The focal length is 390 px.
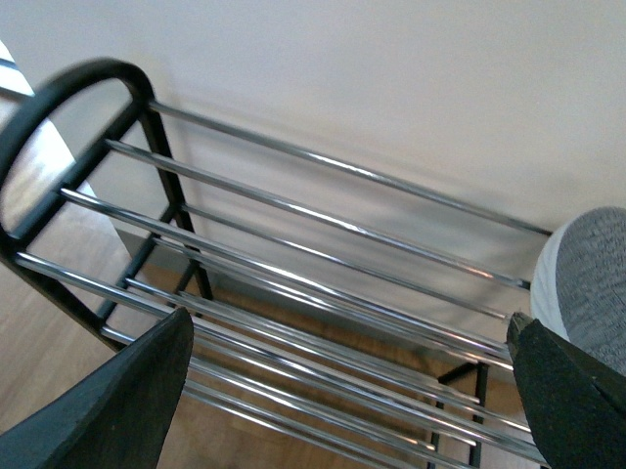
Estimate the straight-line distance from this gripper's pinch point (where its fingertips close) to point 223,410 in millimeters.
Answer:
678

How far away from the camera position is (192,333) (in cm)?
10.4

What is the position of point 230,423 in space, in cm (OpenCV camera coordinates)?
(-14.5, 32.5, 68.6)

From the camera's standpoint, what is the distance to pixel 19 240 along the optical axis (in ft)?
0.89

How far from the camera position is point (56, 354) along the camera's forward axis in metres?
0.72

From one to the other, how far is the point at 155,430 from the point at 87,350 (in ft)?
2.53

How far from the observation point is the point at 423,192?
31.9 cm

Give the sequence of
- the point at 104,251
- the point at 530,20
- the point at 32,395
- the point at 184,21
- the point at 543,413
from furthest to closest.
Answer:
the point at 104,251
the point at 32,395
the point at 184,21
the point at 530,20
the point at 543,413

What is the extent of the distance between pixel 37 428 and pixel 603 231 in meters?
0.33

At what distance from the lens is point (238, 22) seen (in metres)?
0.28

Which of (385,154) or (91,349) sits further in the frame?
(91,349)

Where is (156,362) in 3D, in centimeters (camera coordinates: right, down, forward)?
(-3.2, 2.6, 8.0)

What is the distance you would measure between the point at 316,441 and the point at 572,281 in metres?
0.54

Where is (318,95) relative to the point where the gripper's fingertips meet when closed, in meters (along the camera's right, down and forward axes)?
(-0.004, -0.137, 0.209)

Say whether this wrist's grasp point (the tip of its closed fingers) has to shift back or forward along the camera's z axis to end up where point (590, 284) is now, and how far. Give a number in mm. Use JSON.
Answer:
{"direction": "forward", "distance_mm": 160}

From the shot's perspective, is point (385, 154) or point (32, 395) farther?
point (32, 395)

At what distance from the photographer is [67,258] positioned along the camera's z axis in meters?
0.82

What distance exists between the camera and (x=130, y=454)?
7.4 cm

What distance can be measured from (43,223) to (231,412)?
517 millimetres

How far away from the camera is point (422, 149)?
0.32 meters

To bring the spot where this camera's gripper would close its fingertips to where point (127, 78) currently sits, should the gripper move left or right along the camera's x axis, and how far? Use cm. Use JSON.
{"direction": "left", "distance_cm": 15.6}

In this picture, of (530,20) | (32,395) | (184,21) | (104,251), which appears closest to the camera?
(530,20)

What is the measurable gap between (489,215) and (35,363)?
79.8cm

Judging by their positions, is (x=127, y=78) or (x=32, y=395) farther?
(x=32, y=395)

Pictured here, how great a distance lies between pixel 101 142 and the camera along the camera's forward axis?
12.38 inches

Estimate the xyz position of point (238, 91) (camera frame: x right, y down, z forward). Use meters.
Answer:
(-0.063, -0.127, 0.332)

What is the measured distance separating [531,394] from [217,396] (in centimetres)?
64.4
